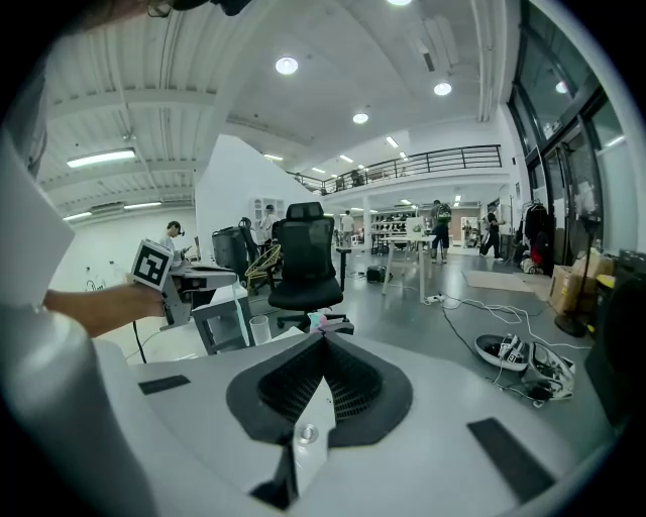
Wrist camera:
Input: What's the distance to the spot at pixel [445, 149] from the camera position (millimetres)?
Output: Approx. 3724 millimetres
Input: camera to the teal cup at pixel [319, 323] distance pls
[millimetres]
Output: Approx. 349 millimetres
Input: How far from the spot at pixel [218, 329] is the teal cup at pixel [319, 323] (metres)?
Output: Approx. 1.227 metres
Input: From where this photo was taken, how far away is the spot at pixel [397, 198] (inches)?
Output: Approx. 237.2 inches
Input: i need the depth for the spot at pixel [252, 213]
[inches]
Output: Approx. 134.1 inches
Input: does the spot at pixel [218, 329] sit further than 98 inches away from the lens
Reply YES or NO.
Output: NO
